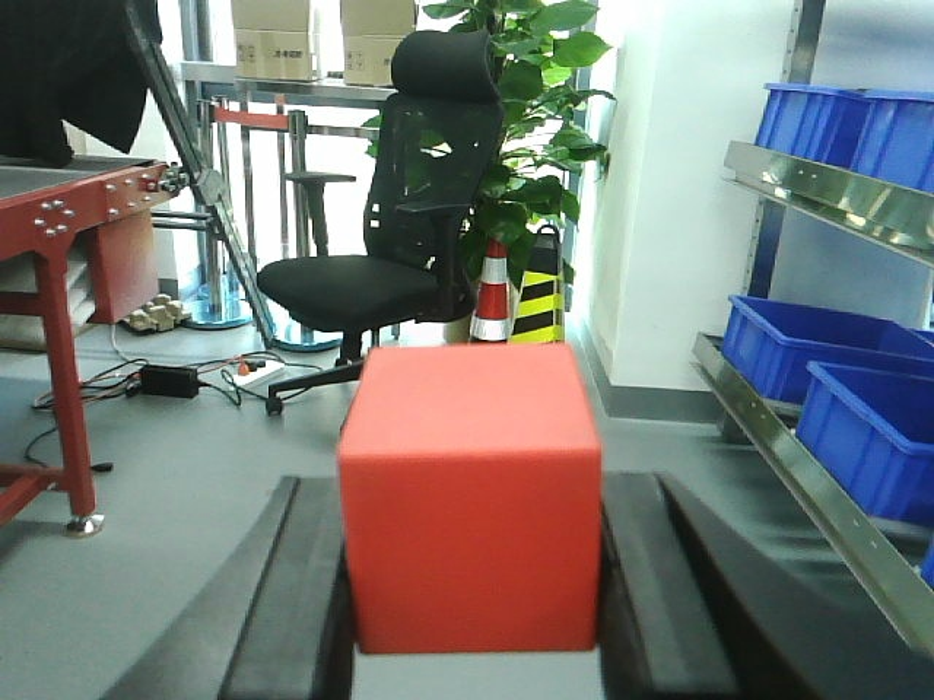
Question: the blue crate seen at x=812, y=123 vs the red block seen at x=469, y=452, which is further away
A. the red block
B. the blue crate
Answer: B. the blue crate

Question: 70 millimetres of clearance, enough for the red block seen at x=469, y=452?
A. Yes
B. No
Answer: A. Yes

